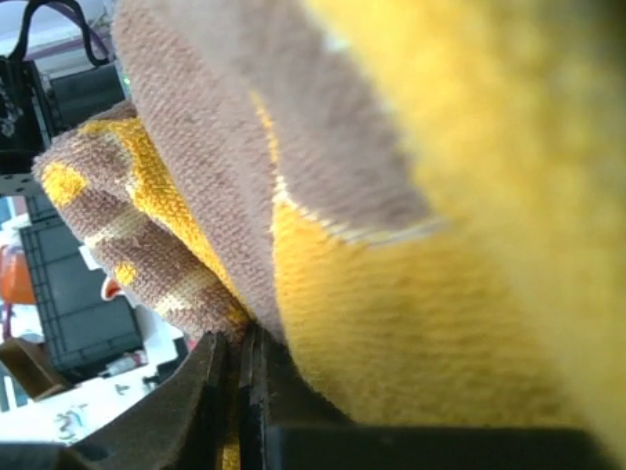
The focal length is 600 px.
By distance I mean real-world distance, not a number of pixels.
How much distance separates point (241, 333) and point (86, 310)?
2.443 m

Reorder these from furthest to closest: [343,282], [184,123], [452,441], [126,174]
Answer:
[126,174] → [184,123] → [343,282] → [452,441]

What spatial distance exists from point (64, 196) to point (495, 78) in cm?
11.2

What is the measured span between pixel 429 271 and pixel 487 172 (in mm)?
17

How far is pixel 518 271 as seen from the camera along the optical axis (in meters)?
0.062

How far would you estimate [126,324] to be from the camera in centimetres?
241.2

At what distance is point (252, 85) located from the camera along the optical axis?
0.269 feet

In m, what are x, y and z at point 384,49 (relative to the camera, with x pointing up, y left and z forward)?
(0.019, -0.007, 0.062)

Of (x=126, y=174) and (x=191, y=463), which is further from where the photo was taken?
(x=126, y=174)

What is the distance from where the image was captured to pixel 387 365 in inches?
3.28

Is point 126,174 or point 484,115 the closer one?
point 484,115

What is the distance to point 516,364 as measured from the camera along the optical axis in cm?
6.8

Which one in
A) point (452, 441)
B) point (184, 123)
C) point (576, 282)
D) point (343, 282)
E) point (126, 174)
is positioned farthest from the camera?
point (126, 174)

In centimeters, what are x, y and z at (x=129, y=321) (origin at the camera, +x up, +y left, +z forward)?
(-35.7, 76.1, 241.5)

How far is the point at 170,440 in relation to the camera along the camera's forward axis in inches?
2.87

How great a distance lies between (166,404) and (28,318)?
275.4cm

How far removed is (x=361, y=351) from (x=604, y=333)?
3.7 centimetres

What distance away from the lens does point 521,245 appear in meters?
0.060

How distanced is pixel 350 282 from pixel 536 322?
2.7 cm

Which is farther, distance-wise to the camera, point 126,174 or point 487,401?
point 126,174

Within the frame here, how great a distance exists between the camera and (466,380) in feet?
0.243

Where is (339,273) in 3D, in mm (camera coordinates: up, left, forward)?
(-5, -3, 84)

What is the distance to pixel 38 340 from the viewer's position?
2.438 metres
